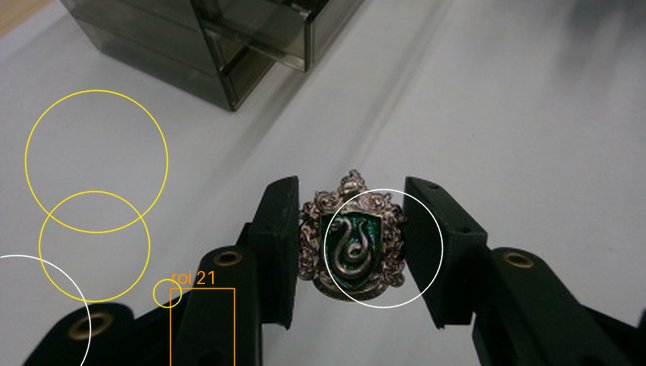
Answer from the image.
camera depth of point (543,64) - 27.0 cm
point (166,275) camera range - 19.3 cm
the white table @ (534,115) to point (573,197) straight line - 6.8 cm
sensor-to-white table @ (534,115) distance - 24.8 cm
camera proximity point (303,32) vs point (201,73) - point (303,32)
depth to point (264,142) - 23.4 cm
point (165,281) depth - 19.1 cm
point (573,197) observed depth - 21.8 cm
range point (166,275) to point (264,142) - 10.5 cm
